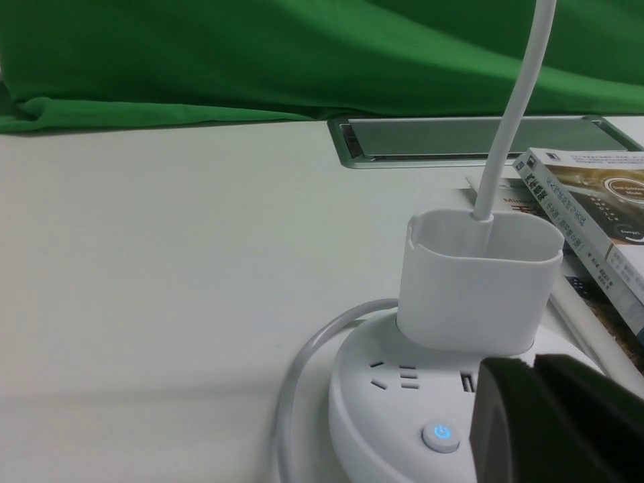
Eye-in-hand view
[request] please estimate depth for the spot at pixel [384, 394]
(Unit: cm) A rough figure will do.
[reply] 28
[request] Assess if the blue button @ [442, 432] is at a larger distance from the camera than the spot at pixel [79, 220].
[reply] No
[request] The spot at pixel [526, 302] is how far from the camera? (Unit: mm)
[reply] 288
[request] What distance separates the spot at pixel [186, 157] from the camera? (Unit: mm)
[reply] 552
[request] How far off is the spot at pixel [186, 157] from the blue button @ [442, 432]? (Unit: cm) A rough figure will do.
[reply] 38
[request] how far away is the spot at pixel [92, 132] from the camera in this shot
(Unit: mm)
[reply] 593
